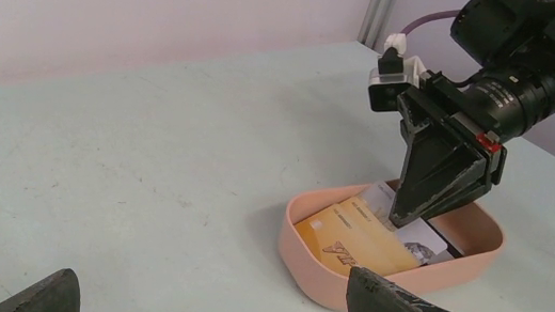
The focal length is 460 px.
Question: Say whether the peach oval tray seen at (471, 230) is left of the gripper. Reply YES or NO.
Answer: NO.

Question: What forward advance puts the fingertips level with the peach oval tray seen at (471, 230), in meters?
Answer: 0.176 meters in the pointing direction.

